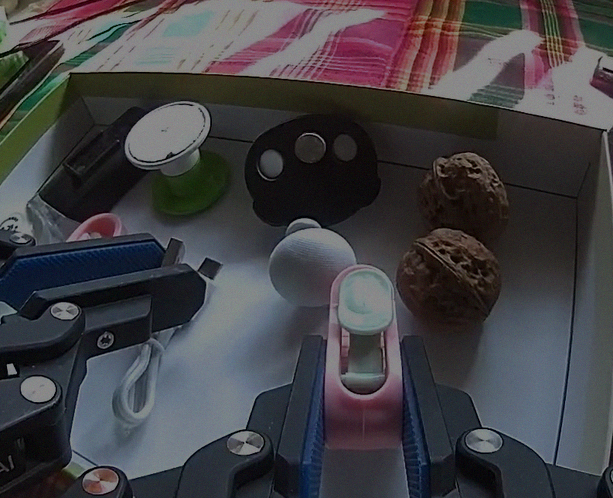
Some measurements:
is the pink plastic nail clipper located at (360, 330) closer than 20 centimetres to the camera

yes

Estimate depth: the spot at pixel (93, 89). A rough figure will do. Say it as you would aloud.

twenty-one centimetres

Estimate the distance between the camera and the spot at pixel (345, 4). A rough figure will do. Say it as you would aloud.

twenty-seven centimetres

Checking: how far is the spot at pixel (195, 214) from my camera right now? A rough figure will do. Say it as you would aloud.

eighteen centimetres

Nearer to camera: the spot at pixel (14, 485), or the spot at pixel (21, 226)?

the spot at pixel (14, 485)

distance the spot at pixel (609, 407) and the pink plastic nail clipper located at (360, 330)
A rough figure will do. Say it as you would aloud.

six centimetres

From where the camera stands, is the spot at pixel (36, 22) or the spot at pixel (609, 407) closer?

the spot at pixel (609, 407)

